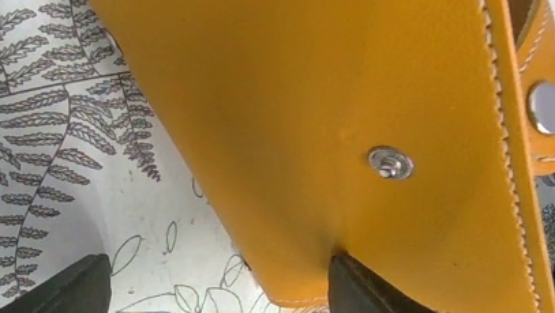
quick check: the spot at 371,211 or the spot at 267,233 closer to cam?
The spot at 371,211.
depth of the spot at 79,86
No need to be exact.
About 0.13 m.
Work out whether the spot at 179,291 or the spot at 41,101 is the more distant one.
The spot at 179,291.
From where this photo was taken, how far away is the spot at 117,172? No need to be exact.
About 0.14 m.
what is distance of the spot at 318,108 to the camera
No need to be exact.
About 0.11 m.
